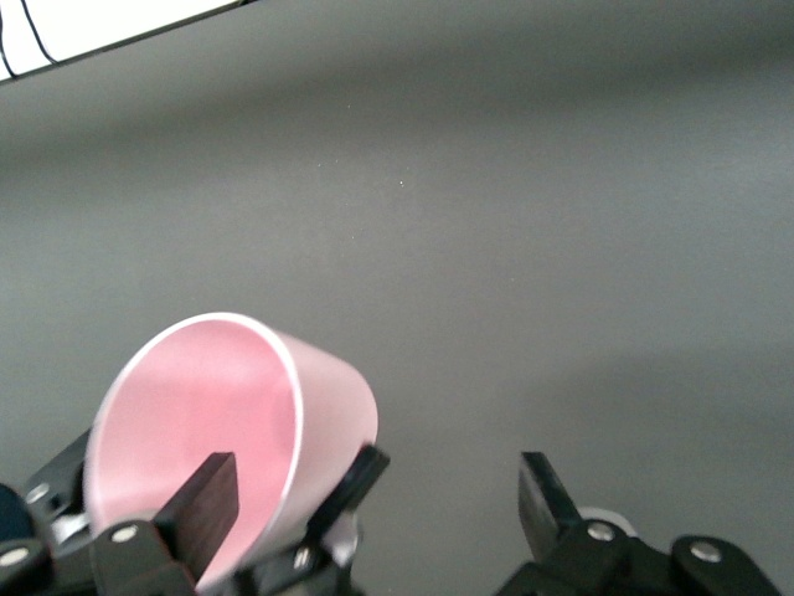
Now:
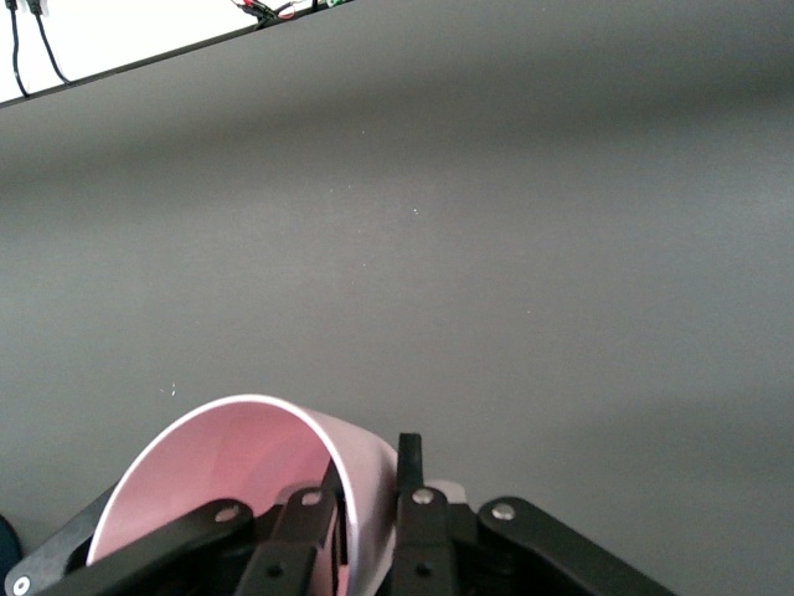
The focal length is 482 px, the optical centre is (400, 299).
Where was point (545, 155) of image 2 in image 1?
[526, 126]
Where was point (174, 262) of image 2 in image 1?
[168, 239]
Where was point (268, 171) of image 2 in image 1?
[257, 148]
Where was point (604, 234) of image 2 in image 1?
[585, 201]
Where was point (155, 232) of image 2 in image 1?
[148, 210]
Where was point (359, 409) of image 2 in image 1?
hidden
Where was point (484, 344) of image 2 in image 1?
[470, 311]
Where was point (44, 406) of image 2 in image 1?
[46, 383]
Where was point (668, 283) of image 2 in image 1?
[646, 248]
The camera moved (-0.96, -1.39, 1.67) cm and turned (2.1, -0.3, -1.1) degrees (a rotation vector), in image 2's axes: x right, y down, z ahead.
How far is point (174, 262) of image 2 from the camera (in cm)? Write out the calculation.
In image 1: (168, 239)
Lens distortion: small
Without the rotation = (168, 239) rotated by (-2.1, 0.3, 1.1) degrees = (173, 253)
Shift in y = 253 - 262 = -9 px, too small to triangulate
Depth by eye ~ 60.8 cm
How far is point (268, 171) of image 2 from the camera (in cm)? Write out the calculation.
In image 1: (257, 148)
Lens distortion: small
Without the rotation = (257, 148) rotated by (-2.1, 0.3, 1.1) degrees = (264, 165)
Shift in y = 165 - 171 = -6 px, too small to triangulate
Depth by eye ~ 56.8 cm
